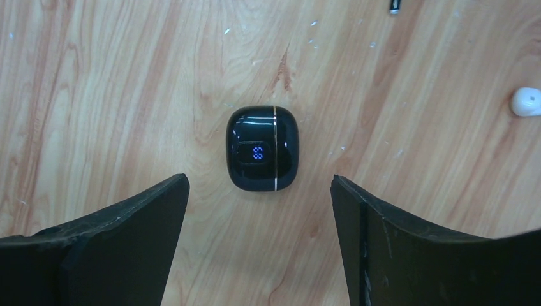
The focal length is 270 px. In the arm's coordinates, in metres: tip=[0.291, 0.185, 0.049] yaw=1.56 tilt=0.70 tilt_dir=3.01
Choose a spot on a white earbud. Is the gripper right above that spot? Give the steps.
White earbud: pixel (526, 98)
Where the gripper would land: (255, 177)
Gap right in the picture ≈ 0.179 m
Gap up in the picture ≈ 0.045 m
Picture right, in the arm's axes = (cos(yaw), sin(yaw)) = (cos(1.56), sin(1.56)) = (0.011, 1.000)
Picture up, in the arm's axes = (-sin(yaw), cos(yaw)) = (-1.000, 0.011)
Move = gap right × picture right + gap up × picture up = 0.179 × (0.011, 1.000) + 0.045 × (-1.000, 0.011) = (-0.043, 0.179) m
Goal = tip + move = (0.291, 0.185) + (-0.043, 0.179) = (0.248, 0.364) m
Distance to move = √((-0.043)² + 0.179²) = 0.184 m
Lined up (within 0.02 m)? 0.184 ≥ 0.02, so no
